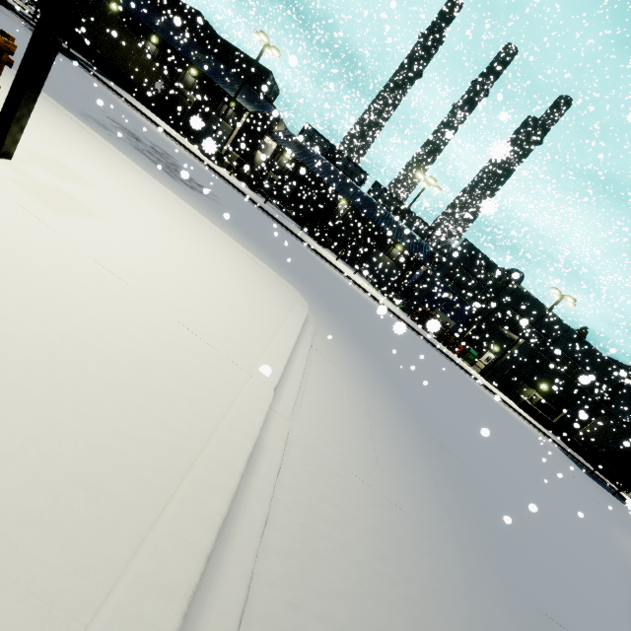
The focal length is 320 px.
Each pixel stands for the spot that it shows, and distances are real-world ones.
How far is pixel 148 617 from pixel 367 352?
848 cm

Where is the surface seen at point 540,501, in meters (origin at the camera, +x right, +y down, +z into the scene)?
(6.29, 5.19, 8.81)

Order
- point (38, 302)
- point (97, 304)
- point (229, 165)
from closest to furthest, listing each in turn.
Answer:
point (38, 302)
point (97, 304)
point (229, 165)

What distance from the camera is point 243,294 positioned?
5781mm

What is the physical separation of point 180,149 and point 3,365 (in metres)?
23.6

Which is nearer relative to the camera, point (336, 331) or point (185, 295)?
point (185, 295)

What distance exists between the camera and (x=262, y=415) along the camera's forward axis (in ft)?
10.5

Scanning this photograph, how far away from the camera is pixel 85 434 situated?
6.42 feet

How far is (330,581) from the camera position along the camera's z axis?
2.55m

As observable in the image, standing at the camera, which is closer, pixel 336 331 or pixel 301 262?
pixel 336 331

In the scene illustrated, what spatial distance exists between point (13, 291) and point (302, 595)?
3.18 meters

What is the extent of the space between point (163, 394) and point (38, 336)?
958 mm

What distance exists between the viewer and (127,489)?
1856mm

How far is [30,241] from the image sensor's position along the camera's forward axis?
10.2 feet

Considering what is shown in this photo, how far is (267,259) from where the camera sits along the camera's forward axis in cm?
1095

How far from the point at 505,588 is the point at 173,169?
15.8 metres

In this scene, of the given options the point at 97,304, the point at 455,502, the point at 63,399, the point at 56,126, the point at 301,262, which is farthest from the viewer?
the point at 301,262

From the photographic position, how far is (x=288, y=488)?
10.0 ft

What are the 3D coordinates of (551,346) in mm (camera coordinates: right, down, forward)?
(27178, 3575, 36312)

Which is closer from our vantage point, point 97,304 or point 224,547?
point 224,547

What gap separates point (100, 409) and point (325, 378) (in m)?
4.10

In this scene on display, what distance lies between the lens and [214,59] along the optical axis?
32.7 m

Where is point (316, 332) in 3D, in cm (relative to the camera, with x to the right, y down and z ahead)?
(4, 43, 782)
